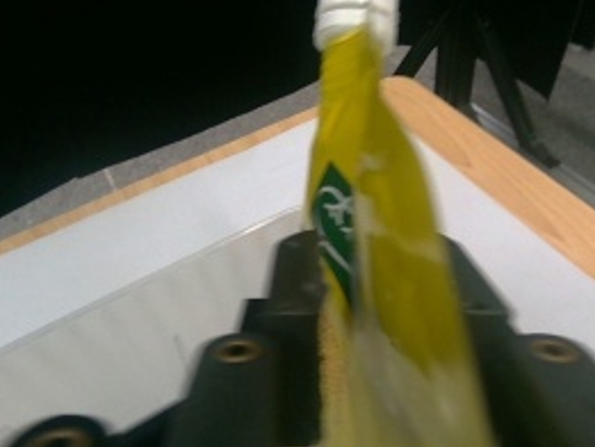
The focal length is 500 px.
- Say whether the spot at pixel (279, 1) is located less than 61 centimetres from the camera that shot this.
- nope
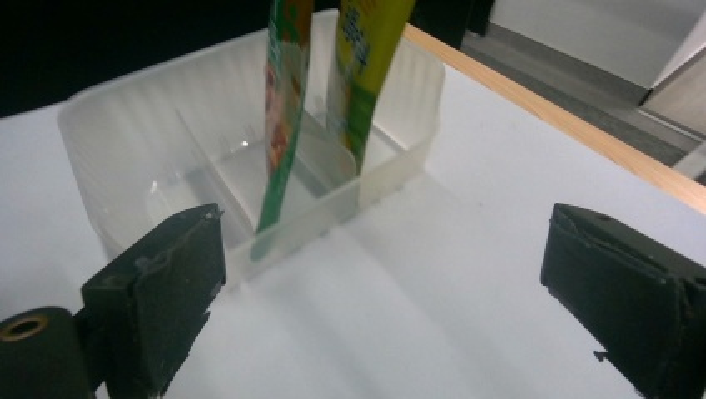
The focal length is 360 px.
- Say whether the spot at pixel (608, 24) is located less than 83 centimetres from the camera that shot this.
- nope
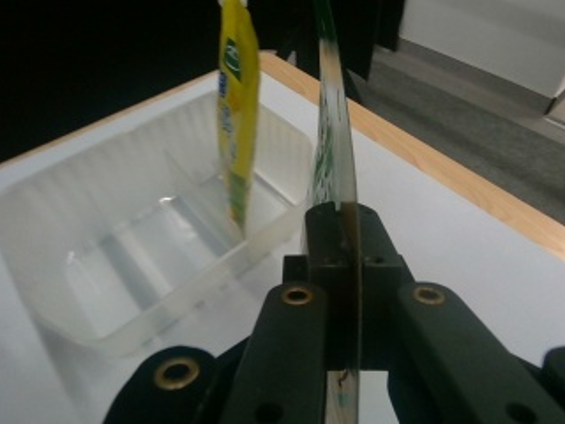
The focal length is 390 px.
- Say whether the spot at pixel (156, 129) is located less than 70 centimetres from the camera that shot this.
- yep
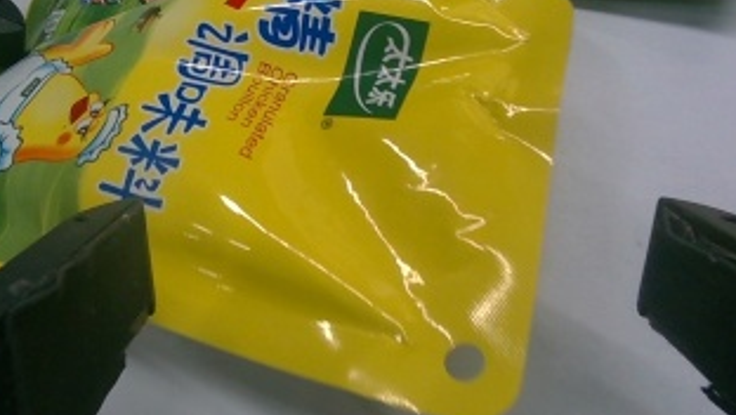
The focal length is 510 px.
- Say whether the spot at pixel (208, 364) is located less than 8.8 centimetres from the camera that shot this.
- nope
